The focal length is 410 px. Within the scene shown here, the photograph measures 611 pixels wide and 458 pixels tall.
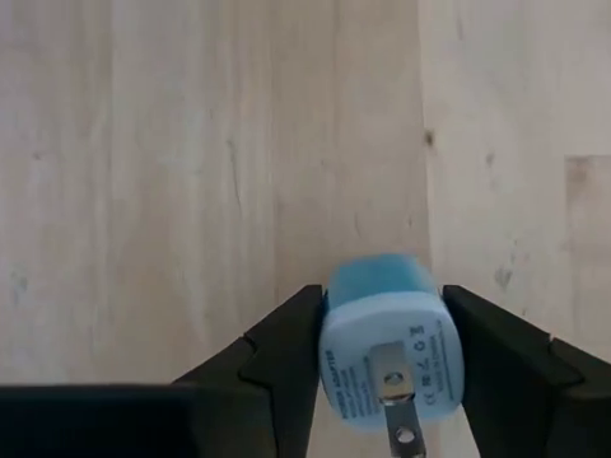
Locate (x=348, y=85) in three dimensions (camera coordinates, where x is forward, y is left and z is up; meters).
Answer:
(0.120, -0.013, 0.041)

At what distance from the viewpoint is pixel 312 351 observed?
0.08m

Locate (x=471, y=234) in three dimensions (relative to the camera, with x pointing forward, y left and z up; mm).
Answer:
(118, -49, -2)

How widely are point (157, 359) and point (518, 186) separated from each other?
11.4cm

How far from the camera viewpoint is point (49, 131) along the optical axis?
0.384ft

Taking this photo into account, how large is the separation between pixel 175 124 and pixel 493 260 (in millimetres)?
99

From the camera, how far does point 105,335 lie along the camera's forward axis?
0.12 meters

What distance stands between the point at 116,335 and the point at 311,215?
0.200ft

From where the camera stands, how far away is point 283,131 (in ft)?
0.39

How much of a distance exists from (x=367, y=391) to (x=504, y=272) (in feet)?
0.20

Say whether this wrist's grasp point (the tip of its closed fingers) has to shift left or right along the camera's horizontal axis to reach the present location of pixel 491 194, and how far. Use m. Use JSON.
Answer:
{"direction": "right", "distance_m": 0.035}

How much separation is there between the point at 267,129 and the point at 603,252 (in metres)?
0.11

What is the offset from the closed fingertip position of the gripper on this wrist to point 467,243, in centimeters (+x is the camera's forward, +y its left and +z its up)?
(1.0, -2.7, 1.5)

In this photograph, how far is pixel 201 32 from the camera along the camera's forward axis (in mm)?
119

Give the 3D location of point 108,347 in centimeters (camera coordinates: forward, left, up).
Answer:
(11.4, 5.2, -3.2)

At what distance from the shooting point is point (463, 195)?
118 millimetres

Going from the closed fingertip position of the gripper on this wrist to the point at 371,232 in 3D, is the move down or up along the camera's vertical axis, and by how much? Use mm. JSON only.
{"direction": "up", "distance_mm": 18}

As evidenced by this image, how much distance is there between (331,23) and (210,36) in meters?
0.04

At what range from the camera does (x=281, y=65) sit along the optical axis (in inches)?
4.70

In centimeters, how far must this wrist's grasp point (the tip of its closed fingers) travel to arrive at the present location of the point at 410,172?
3.8

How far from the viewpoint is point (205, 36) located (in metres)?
0.12

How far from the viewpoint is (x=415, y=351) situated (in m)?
0.08
